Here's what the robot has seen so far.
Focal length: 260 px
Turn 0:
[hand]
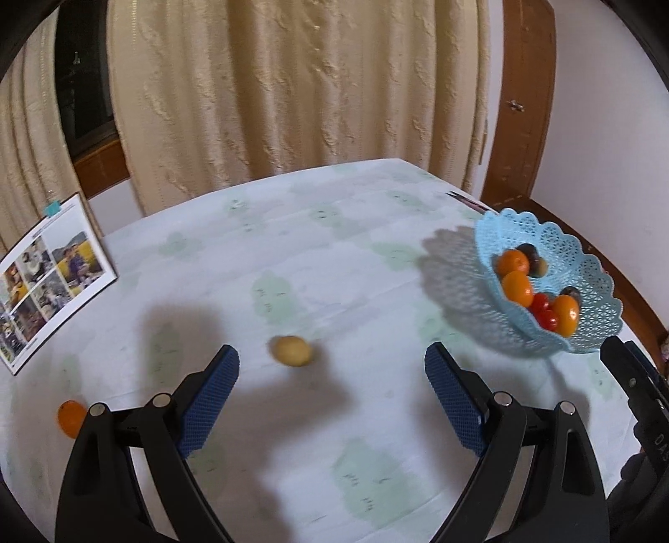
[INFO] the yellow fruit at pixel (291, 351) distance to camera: 0.183 m
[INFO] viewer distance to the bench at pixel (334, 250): 0.298 m
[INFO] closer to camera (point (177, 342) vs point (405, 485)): point (405, 485)
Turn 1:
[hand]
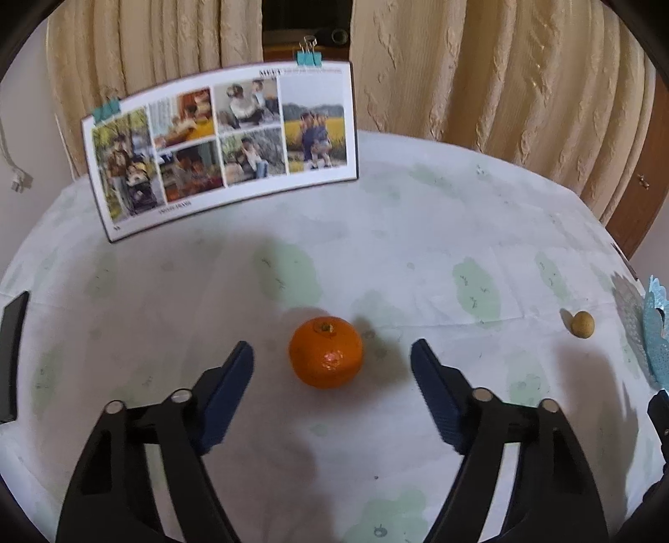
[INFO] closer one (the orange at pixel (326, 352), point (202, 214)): the orange at pixel (326, 352)
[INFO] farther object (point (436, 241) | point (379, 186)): point (379, 186)
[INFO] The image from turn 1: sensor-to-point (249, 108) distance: 0.199 m
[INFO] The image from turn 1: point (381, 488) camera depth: 0.096 m
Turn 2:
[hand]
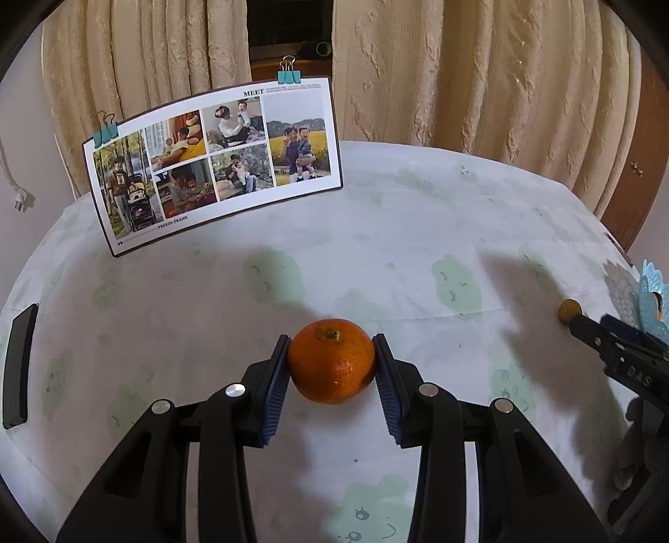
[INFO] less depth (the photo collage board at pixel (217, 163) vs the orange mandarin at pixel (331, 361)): the orange mandarin
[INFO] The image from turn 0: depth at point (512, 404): 0.060 m
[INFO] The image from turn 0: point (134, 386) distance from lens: 0.168 m
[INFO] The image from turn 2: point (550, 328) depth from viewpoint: 0.165 m
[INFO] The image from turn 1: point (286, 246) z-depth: 0.206 m
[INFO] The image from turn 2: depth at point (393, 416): 0.075 m
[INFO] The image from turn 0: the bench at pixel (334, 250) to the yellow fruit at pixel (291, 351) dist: 0.147 m
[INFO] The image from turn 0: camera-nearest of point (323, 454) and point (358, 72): point (323, 454)
